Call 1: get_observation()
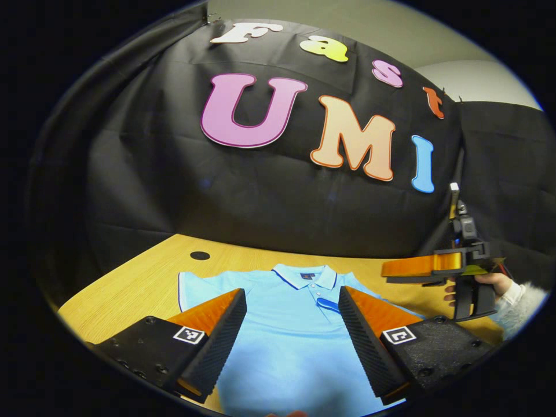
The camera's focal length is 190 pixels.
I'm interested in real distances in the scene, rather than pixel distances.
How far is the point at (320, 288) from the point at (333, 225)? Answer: They're about 279 mm apart.
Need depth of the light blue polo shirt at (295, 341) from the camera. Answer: 181 mm or so.
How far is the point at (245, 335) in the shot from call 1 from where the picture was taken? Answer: About 191 mm from the camera.
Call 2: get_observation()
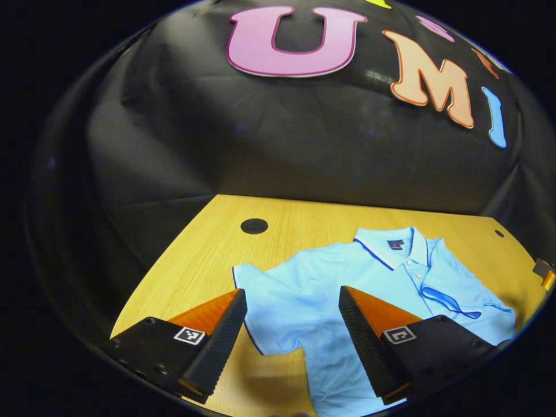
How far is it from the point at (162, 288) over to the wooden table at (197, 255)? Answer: They're about 87 mm apart.
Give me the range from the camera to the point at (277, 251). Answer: The camera is 282 mm from the point at (277, 251).
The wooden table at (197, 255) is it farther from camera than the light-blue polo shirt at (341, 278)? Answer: Yes.
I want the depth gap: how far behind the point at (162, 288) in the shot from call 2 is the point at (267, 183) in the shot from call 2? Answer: About 239 mm further away.
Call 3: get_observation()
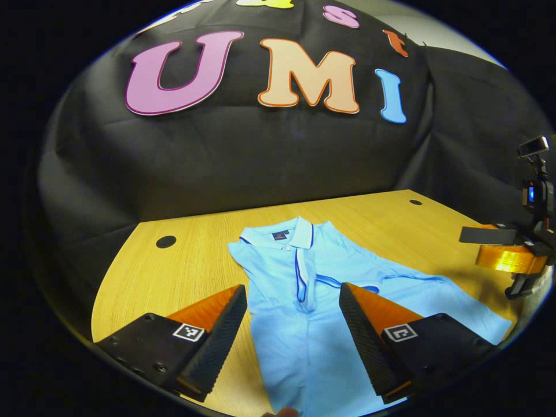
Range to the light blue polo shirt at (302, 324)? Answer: The light blue polo shirt at (302, 324) sits about 182 mm away.
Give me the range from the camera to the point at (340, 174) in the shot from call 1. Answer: Maybe 561 mm.
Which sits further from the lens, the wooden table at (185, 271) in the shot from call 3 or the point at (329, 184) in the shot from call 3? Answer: Farther: the point at (329, 184) in the shot from call 3
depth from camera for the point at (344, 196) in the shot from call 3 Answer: 603 mm from the camera.
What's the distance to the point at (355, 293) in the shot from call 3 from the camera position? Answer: Close to 113 mm.
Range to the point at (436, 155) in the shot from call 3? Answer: The point at (436, 155) in the shot from call 3 sits about 603 mm away.
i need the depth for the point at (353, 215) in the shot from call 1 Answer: The camera is 575 mm from the point at (353, 215) in the shot from call 1.
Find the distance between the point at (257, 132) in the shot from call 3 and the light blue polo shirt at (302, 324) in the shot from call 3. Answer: About 477 mm, straight-line.
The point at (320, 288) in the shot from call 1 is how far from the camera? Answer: Somewhere near 344 mm.
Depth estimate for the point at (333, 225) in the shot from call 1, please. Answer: About 575 mm from the camera.
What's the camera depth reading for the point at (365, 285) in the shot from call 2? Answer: The camera is 211 mm from the point at (365, 285) in the shot from call 2.
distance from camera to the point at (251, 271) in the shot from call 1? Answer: Somewhere near 398 mm.
